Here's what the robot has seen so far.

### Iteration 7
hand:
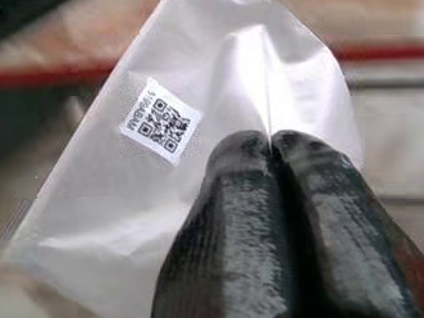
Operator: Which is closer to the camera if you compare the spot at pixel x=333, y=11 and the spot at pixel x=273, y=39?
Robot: spot at pixel x=273, y=39
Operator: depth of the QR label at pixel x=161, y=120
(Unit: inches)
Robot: 4.5

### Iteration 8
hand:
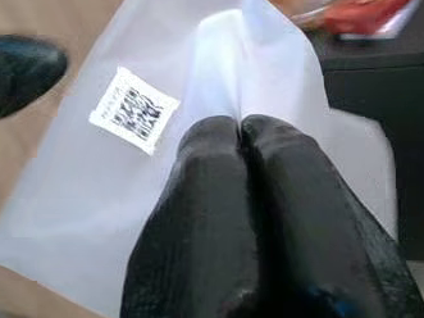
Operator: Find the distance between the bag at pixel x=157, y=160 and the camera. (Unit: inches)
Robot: 4.3
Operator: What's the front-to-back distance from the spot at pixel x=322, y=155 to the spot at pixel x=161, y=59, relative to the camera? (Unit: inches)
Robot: 1.7
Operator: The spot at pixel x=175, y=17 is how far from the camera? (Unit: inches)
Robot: 4.7
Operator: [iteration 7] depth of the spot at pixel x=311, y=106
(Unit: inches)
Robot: 4.9
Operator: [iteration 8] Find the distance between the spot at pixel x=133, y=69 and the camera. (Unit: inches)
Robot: 4.5
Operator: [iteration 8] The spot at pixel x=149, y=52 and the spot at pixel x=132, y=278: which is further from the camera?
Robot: spot at pixel x=149, y=52
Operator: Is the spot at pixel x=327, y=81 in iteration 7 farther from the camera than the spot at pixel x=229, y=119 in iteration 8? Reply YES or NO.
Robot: YES.
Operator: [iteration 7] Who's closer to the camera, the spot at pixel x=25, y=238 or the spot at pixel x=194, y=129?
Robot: spot at pixel x=25, y=238
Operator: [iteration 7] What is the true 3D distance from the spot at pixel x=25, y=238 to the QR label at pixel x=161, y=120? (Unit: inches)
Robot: 1.5
